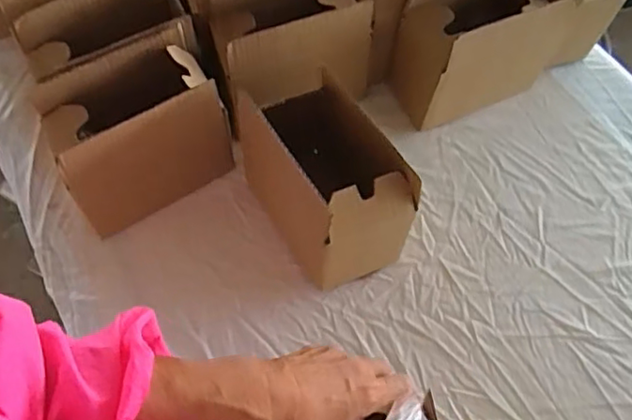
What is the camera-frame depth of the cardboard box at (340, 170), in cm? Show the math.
Opposite edges: (243, 95), (361, 280)
Physical size across the line of sight ≈ 22.7 cm
Size in pixels = √((361 − 243)² + (280 − 95)²) = 219 px
Focal length ≈ 600 px
Distance = focal length × physical size / size in pixels = 600 × 22.7 / 219 = 62.2 cm
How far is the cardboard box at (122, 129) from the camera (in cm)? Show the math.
Opposite edges: (58, 171), (219, 93)
Physical size across the line of sight ≈ 19.5 cm
Size in pixels = √((219 − 58)² + (171 − 93)²) = 179 px
Distance = focal length × physical size / size in pixels = 600 × 19.5 / 179 = 65.4 cm
